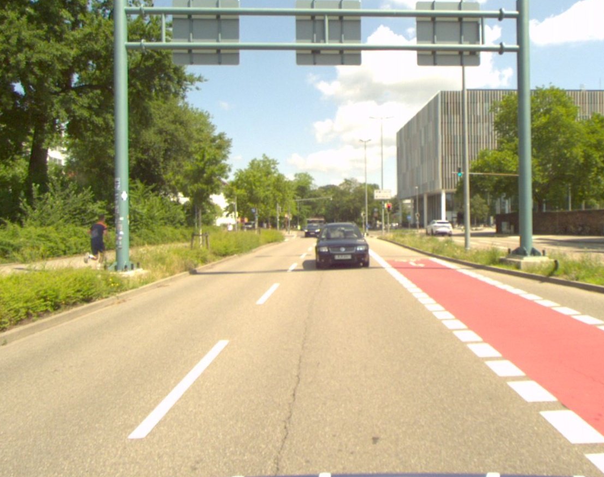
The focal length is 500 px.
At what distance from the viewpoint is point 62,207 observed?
2298 cm

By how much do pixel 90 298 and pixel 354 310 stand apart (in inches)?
199

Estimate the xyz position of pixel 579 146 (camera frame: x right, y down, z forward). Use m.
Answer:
(26.58, -8.83, 46.10)

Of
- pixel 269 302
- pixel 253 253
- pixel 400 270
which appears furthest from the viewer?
pixel 253 253

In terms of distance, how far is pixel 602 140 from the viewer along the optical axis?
46451mm

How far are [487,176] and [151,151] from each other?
33.1 metres

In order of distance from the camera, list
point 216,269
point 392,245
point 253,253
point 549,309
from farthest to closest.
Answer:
point 392,245
point 253,253
point 216,269
point 549,309

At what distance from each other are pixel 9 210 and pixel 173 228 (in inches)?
496

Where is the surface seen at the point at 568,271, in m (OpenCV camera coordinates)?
(6.10, 0.75, 11.11)

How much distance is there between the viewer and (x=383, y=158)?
167 ft

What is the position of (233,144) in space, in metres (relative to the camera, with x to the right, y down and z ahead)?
(-5.72, -7.87, 41.66)

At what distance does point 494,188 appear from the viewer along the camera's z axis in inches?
1964

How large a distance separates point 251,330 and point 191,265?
8.29m

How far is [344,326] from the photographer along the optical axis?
783 centimetres

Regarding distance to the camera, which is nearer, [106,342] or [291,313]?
[106,342]

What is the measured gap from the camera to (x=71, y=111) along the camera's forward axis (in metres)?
22.2

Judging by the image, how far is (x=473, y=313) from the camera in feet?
27.1

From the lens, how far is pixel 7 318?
746cm

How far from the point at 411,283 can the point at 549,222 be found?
42640mm

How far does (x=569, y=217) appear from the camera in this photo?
45347 mm

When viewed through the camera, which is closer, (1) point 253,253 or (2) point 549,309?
(2) point 549,309

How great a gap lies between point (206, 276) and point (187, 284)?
2020 millimetres

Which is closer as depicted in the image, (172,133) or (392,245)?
(392,245)
